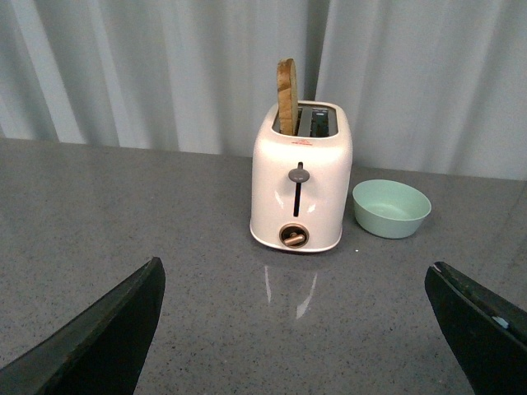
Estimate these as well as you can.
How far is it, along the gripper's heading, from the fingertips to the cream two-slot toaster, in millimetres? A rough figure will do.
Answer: approx. 260 millimeters
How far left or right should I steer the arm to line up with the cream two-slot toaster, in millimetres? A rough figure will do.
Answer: right by 34 millimeters
